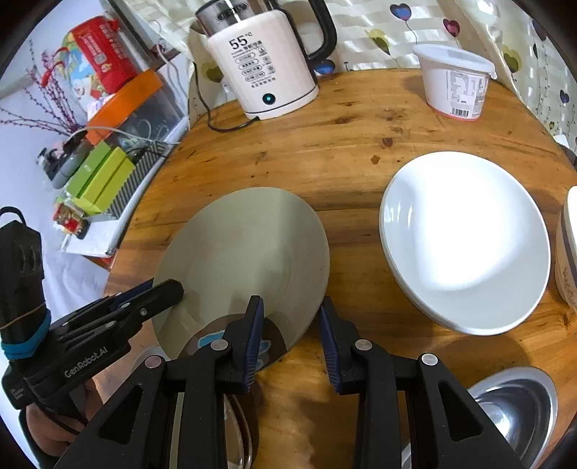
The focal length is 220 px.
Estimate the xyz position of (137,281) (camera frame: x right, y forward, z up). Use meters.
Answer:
(-0.205, 0.250, -0.050)

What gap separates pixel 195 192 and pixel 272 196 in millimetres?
178

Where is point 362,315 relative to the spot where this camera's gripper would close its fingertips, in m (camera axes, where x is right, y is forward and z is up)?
(0.050, 0.013, -0.013)

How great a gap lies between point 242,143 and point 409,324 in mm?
321

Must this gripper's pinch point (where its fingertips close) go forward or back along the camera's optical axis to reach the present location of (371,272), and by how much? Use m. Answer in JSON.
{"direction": "forward", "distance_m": 0.025}

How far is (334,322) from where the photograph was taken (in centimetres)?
9.5

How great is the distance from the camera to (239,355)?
0.07m

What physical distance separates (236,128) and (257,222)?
10.31 inches

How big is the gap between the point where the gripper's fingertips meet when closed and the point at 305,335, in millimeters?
37

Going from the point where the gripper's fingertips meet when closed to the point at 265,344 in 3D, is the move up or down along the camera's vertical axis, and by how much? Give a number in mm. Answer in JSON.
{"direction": "down", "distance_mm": 20}

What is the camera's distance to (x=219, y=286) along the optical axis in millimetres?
158

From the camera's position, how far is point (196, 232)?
183 mm

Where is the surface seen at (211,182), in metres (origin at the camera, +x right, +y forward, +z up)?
(-0.106, 0.287, 0.087)

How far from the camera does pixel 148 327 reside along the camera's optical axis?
0.676 ft

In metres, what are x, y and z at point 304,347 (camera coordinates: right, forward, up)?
(0.011, 0.146, -0.073)

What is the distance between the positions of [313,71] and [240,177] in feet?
0.79

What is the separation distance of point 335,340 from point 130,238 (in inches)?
14.75

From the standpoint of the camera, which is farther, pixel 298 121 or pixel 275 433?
pixel 298 121

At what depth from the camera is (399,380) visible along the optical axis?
0.06 metres

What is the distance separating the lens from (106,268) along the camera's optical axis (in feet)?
2.78

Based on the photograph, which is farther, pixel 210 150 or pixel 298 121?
pixel 210 150

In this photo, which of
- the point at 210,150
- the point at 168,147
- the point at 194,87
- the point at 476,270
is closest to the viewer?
the point at 476,270

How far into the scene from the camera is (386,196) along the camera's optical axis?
10.9 cm

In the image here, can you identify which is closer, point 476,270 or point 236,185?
point 476,270

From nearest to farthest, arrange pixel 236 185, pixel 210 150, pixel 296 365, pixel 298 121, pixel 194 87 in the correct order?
pixel 296 365
pixel 236 185
pixel 298 121
pixel 210 150
pixel 194 87

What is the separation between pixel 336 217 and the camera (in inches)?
7.41

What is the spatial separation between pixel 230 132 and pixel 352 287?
0.34 meters
